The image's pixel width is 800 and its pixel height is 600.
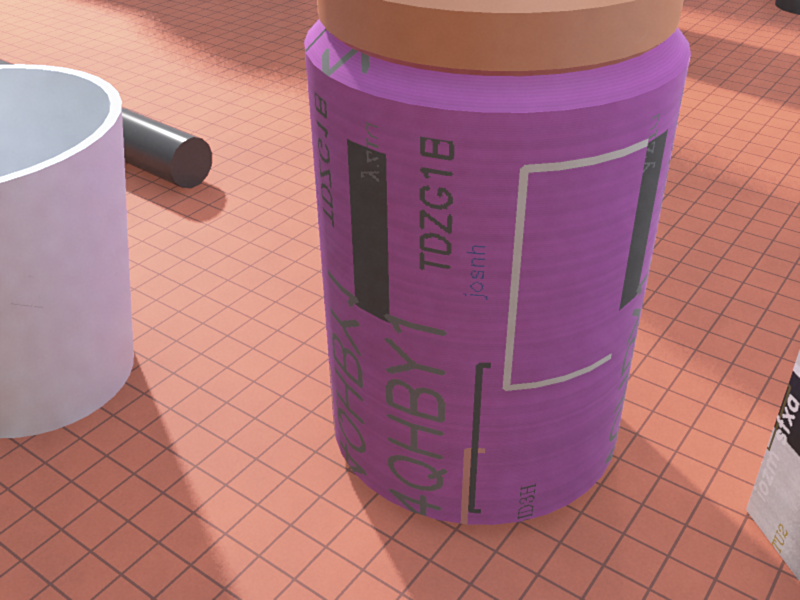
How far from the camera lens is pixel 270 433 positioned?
27.3 centimetres

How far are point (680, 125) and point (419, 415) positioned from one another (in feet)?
1.016

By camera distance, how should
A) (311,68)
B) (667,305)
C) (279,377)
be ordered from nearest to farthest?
1. (311,68)
2. (279,377)
3. (667,305)

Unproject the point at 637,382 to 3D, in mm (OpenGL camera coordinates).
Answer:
(81, -28, -291)

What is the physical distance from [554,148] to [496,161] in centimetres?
1.2

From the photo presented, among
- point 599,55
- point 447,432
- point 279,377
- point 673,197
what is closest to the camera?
point 599,55

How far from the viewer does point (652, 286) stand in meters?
0.337

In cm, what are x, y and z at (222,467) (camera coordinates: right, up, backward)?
(-5.4, -5.1, -26.1)

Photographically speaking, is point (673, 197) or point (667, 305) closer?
point (667, 305)

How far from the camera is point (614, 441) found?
0.249 m

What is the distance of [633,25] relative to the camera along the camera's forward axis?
0.166 meters

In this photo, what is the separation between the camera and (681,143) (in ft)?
1.450

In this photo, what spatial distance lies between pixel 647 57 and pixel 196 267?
22.4 centimetres

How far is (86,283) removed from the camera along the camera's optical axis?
0.252m

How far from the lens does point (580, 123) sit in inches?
6.62

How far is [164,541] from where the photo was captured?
0.238 m

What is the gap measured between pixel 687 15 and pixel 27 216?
52.6 centimetres

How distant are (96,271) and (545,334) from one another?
137mm

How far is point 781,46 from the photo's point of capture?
559mm

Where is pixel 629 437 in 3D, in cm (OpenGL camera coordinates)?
(7.2, -4.3, -27.0)

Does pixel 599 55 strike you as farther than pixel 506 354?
No

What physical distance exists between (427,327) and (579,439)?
0.058 m

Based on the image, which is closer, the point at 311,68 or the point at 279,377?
the point at 311,68
